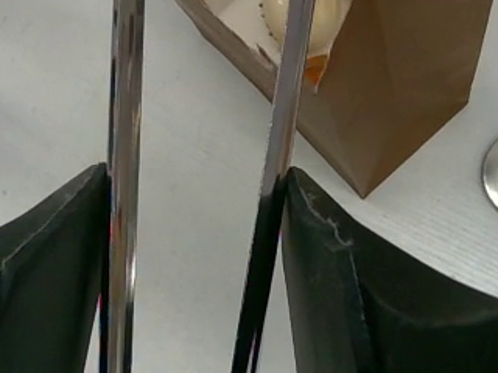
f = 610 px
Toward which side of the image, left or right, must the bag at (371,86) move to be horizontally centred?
Left

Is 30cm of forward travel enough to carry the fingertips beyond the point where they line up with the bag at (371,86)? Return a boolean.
True

